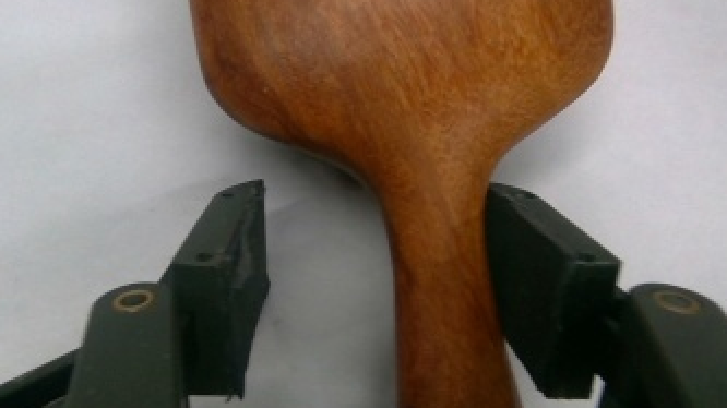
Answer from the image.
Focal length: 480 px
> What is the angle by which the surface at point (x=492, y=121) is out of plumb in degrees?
62°
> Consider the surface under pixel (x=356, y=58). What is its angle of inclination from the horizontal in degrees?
19°
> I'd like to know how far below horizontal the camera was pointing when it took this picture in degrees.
74°
